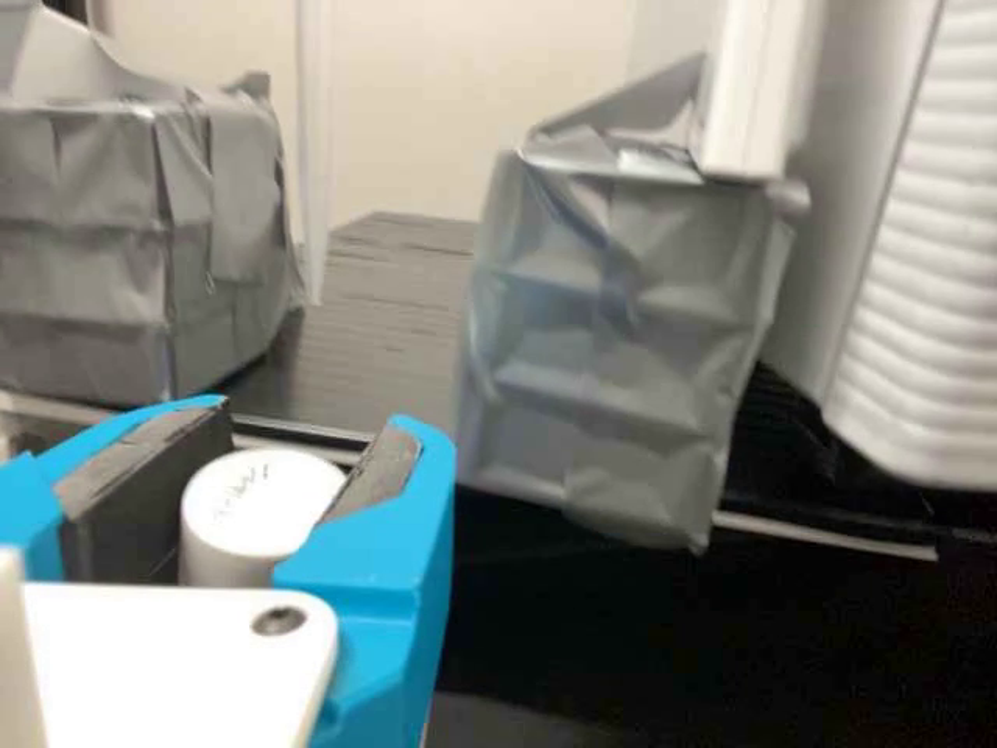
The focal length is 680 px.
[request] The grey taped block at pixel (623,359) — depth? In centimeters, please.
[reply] Around 20 cm.
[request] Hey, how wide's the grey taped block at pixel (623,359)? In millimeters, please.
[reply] Around 86 mm across.
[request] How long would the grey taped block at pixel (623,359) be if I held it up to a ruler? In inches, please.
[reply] around 6 in
